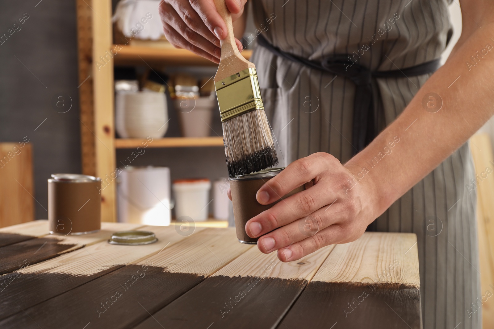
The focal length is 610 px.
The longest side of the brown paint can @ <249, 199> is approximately 10 cm.
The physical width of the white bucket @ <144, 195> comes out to 18 cm.
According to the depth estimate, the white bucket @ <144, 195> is 188 cm from the camera.
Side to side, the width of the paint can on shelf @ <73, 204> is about 9 cm.
